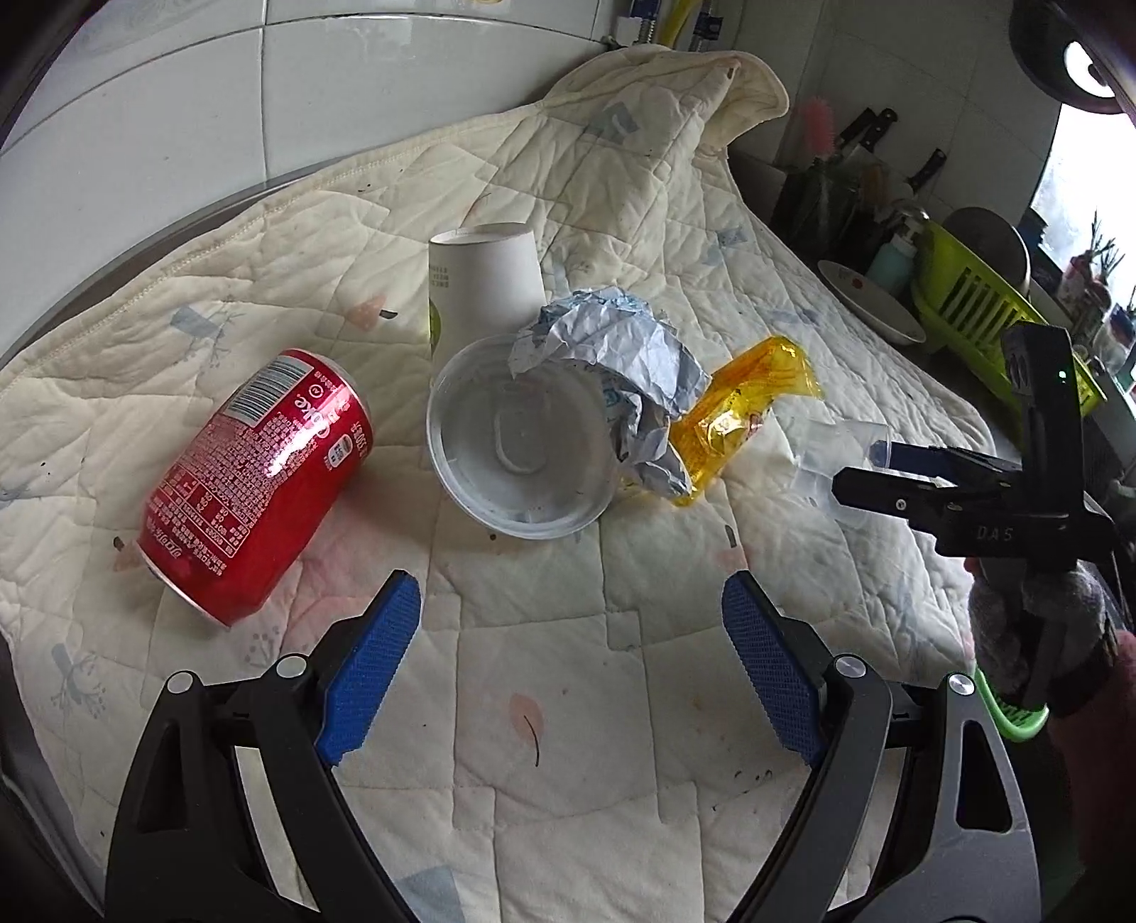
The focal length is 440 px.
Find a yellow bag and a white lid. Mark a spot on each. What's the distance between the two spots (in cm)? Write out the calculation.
Yellow bag: at (771, 370), depth ≈ 20.6 cm
White lid: at (522, 453), depth ≈ 20.2 cm
Gap in the image plane ≈ 13.2 cm
Depth gap = 20.6 - 20.2 = 0.4 cm
Distance = √(gap in the image plane² + depth gap²) = √(13.2² + 0.4²) = 13.2 cm
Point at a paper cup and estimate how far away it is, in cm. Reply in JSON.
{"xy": [487, 290], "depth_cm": 18.6}
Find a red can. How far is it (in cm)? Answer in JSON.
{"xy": [242, 501], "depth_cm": 11.8}
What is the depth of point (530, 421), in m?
0.208
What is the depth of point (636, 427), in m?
0.177
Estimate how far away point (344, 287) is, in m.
0.237
